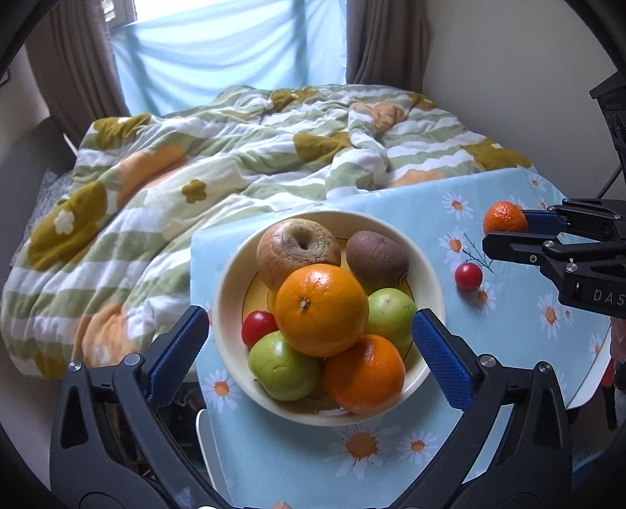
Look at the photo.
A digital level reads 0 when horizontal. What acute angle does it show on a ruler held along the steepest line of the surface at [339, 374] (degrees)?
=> 41 deg.
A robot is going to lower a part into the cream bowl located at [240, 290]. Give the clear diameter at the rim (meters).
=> 0.189 metres.
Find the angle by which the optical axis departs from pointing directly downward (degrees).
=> 33 deg.
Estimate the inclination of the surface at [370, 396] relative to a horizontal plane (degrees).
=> 34 deg.
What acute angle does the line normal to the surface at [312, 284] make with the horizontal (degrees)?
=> 76 deg.
